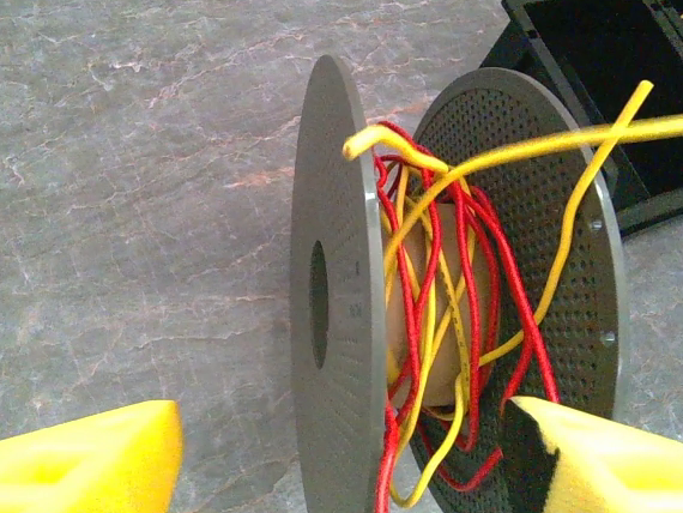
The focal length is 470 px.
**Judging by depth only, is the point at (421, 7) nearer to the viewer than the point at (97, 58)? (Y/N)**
N

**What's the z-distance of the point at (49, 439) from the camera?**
roughly 0.075 metres

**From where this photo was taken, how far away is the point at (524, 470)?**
roughly 0.083 metres

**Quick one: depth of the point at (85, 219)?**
roughly 0.294 metres

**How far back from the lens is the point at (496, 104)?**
roughly 0.173 metres

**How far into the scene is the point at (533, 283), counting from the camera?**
roughly 0.150 metres

